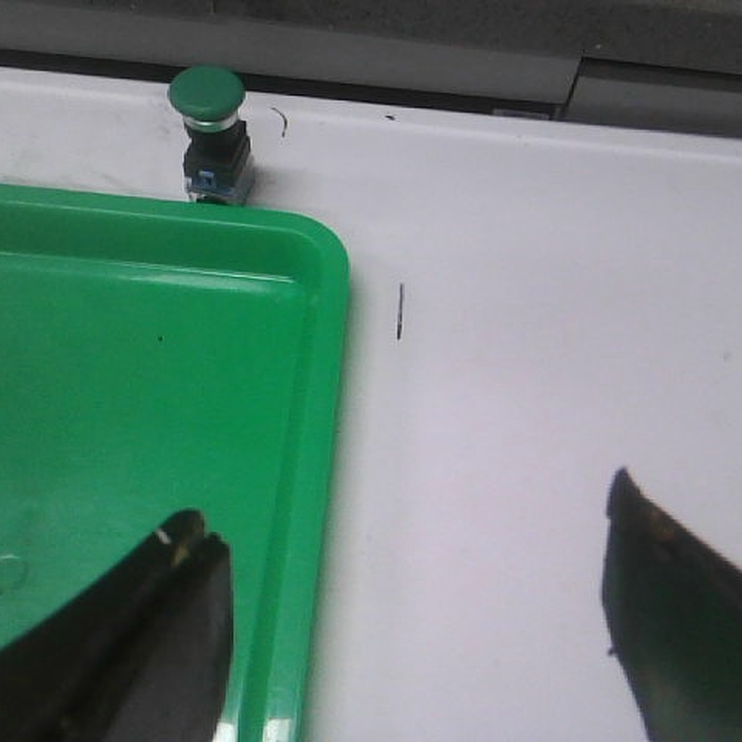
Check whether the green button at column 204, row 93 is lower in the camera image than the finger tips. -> no
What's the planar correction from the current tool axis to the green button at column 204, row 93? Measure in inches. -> 4.0 inches to the left; 2.3 inches up
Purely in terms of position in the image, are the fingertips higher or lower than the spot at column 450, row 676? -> higher
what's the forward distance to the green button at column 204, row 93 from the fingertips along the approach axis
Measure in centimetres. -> roughly 30.8 centimetres
